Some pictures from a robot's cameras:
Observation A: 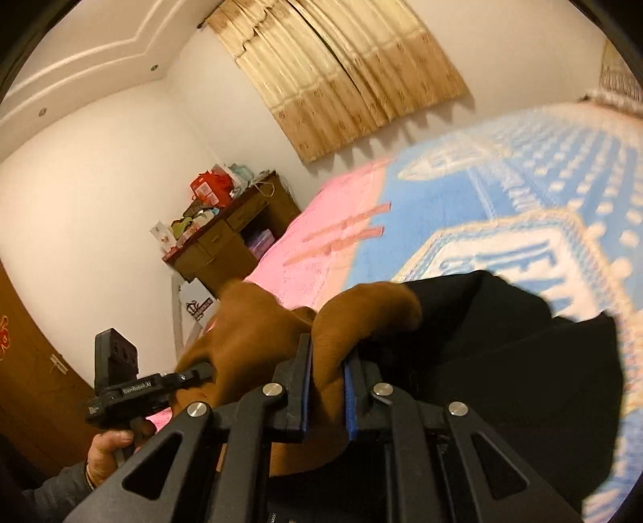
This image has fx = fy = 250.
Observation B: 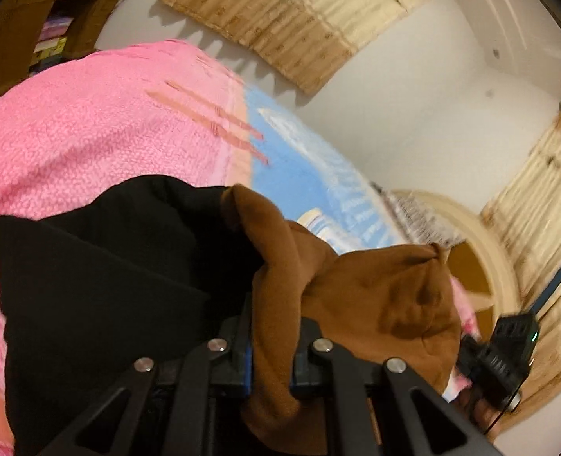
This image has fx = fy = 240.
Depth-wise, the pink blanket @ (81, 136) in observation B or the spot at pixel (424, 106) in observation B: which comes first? The pink blanket @ (81, 136) in observation B
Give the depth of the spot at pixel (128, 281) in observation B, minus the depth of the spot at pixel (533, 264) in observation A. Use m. -0.12 metres
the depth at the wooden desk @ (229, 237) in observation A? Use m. ~1.53 metres
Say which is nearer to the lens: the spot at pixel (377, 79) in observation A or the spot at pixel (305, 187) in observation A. The spot at pixel (377, 79) in observation A
